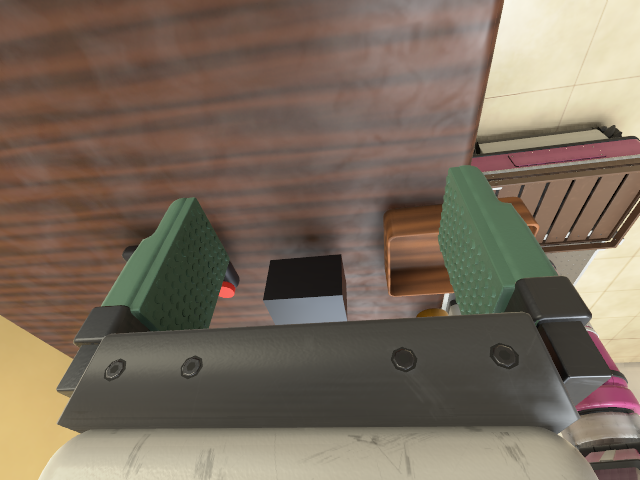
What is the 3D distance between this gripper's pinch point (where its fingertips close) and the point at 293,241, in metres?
0.306

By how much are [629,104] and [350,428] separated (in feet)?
4.914

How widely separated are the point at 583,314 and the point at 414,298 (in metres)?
0.476

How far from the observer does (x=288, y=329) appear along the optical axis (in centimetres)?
6.8

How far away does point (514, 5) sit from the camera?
86.6 centimetres

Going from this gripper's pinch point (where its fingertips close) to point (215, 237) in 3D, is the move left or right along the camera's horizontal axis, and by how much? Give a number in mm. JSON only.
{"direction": "left", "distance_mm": 46}

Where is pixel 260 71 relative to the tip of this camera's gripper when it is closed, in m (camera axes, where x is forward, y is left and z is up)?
(0.149, 0.054, 0.141)

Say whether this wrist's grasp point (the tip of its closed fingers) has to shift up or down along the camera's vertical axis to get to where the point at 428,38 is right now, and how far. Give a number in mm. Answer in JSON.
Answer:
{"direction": "up", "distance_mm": 156}

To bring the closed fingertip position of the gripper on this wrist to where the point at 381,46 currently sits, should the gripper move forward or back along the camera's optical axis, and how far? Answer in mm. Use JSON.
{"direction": "forward", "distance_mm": 133}

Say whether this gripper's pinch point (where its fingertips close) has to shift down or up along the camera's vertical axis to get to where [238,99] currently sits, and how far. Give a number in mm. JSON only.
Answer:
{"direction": "up", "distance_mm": 124}

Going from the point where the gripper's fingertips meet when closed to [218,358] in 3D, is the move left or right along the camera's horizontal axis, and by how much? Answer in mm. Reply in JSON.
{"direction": "left", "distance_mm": 22}

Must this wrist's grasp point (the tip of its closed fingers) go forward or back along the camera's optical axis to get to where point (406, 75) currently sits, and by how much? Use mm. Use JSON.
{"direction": "forward", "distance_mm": 148}

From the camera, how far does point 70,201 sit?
1.298ft

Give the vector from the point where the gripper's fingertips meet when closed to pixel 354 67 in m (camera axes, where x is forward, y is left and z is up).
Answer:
(0.145, -0.029, 0.142)

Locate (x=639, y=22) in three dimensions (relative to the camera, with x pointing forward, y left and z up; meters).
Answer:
(0.885, -0.895, 0.609)

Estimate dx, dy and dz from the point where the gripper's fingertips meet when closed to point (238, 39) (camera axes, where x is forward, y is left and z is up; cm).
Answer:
(13.2, 6.9, 15.9)

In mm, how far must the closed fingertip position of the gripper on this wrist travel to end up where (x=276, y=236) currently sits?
304

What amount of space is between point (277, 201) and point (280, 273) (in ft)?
0.287

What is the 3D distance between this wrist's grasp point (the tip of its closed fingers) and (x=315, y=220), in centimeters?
27.5

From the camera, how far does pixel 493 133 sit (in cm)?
113.0
